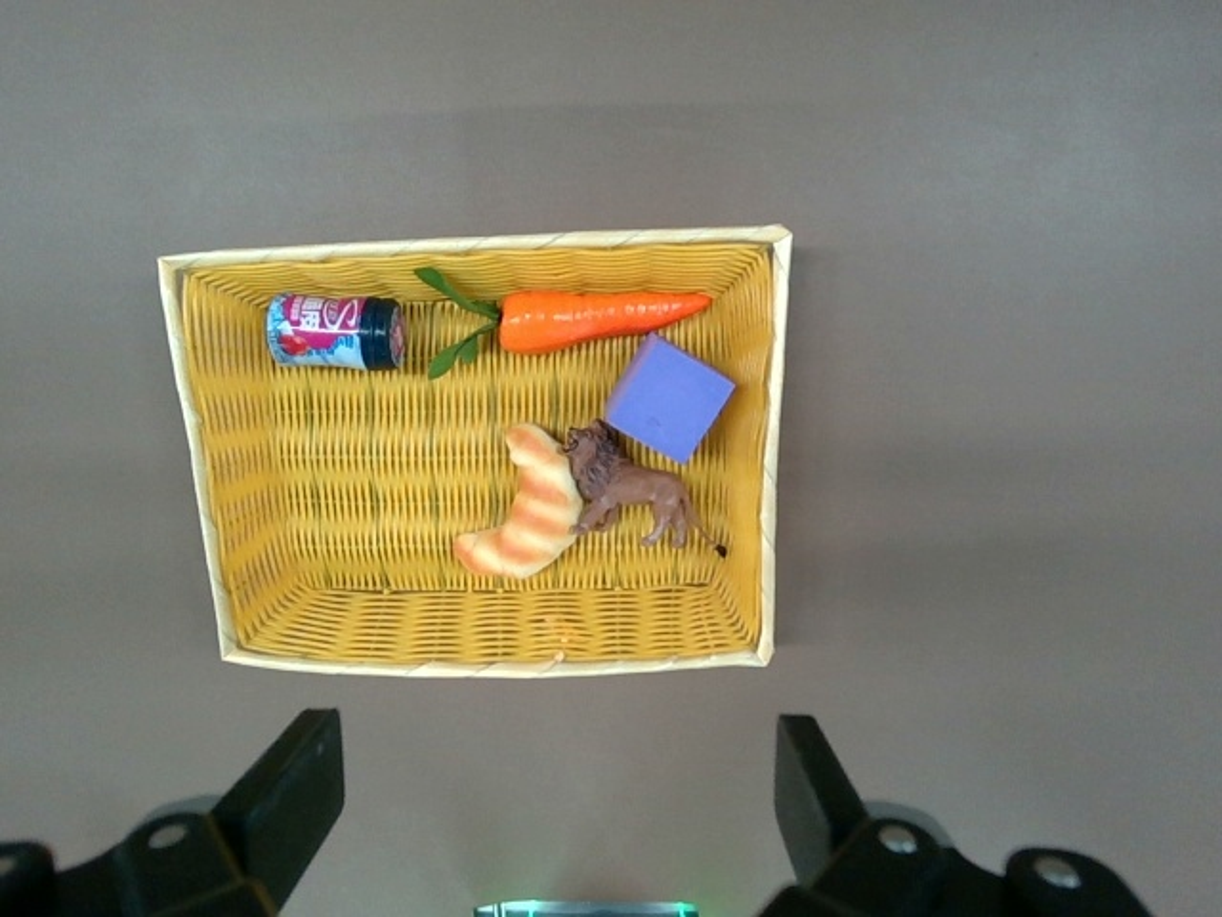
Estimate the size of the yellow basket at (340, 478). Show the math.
Physical span ≈ 38.1 cm
Opposite edges: (193, 468), (775, 446)
Apparent span = √((775 − 193)² + (468 − 446)²) = 582 px
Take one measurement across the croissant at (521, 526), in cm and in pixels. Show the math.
Physical span ≈ 10.2 cm
Opposite edges: (499, 574), (559, 446)
Apparent span = √((559 − 499)² + (574 − 446)²) = 141 px
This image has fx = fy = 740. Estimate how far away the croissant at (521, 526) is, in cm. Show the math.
Distance from the camera = focal length × physical span ÷ apparent span = 740 × 10.2 ÷ 141 = 53.5 cm
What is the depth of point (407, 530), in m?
0.553
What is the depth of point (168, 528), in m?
0.561
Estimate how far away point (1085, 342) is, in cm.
51.8
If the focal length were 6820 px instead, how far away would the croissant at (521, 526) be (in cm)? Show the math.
Distance from the camera = focal length × physical span ÷ apparent span = 6820 × 10.2 ÷ 141 = 493.4 cm
